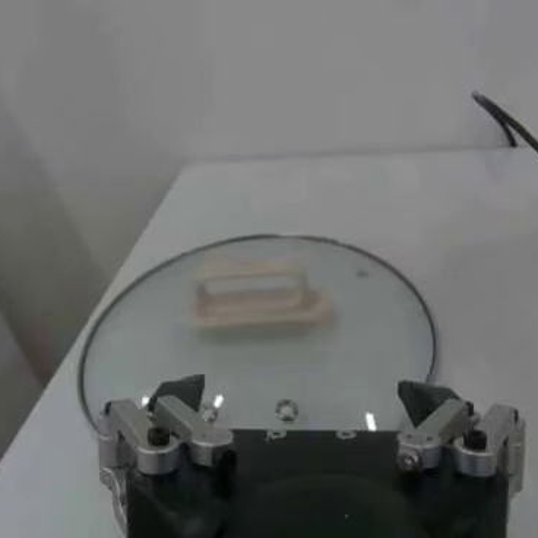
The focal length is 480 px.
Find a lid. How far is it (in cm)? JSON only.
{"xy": [290, 316], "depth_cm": 35.8}
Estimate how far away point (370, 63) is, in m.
0.589
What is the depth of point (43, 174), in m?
0.708
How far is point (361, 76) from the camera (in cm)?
59.8
